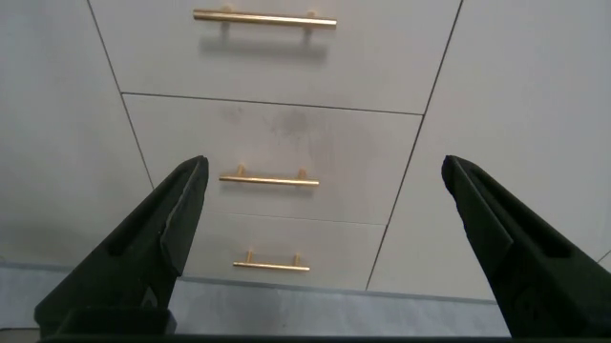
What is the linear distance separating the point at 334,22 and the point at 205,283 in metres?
0.684

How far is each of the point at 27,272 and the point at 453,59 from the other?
1055mm

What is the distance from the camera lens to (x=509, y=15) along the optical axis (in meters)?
0.325

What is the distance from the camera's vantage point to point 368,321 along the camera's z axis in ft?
2.340

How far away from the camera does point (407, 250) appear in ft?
2.082

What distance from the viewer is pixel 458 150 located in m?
0.456

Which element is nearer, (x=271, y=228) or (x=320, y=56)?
(x=320, y=56)

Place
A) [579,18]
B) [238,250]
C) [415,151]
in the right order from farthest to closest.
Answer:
[238,250] → [415,151] → [579,18]

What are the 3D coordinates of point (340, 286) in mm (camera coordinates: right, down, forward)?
(84, 277, 741)

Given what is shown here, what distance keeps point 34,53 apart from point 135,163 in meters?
0.180

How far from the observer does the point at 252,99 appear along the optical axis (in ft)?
1.316

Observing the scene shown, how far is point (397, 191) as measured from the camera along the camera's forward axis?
1.695ft

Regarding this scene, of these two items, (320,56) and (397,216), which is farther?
(397,216)

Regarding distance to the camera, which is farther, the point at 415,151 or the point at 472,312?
the point at 472,312

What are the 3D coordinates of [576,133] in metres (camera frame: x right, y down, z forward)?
(0.380, -0.051, 0.434)

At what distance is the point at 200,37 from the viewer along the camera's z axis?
34.8cm

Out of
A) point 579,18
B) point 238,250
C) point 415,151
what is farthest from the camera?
point 238,250

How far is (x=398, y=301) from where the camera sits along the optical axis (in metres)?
0.752

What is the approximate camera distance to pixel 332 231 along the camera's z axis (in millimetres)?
592

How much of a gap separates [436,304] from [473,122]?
0.519 meters

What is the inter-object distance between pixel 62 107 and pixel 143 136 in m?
0.103

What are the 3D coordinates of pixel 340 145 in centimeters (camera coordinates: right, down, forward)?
(5.0, -3.6, 44.9)

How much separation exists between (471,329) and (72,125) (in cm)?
87.1
